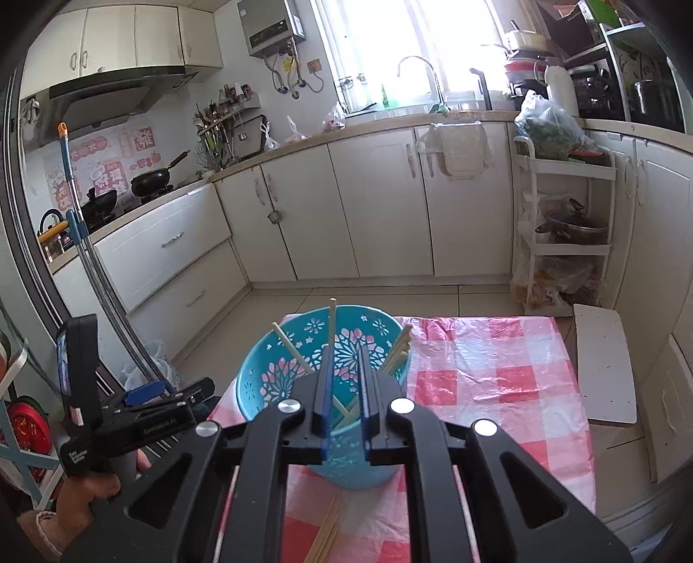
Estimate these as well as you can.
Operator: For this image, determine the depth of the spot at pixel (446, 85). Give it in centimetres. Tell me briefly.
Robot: The spot at pixel (446, 85) is at a depth of 110.2 centimeters.
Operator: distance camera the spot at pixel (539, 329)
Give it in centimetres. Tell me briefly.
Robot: Relative to the camera, the spot at pixel (539, 329) sits at a depth of 32.6 centimeters.
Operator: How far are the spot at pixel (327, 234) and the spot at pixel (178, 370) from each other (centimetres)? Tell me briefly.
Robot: From the spot at pixel (327, 234) to the spot at pixel (178, 370) it is 102.8 centimeters.
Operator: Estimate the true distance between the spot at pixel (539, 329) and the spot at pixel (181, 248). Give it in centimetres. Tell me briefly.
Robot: Between the spot at pixel (539, 329) and the spot at pixel (181, 248), the distance is 136.7 centimeters.
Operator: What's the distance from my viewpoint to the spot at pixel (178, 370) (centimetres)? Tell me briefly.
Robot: Measured from the camera, the spot at pixel (178, 370) is 111.8 centimeters away.
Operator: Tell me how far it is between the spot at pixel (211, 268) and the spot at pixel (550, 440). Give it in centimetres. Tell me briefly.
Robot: distance from the spot at pixel (211, 268) to the spot at pixel (550, 440) is roughly 150.9 centimeters
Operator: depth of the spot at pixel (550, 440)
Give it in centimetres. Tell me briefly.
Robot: The camera sees the spot at pixel (550, 440) at a depth of 18.9 centimeters.
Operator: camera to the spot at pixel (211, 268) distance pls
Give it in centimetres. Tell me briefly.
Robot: The camera is separated from the spot at pixel (211, 268) by 132.0 centimeters.
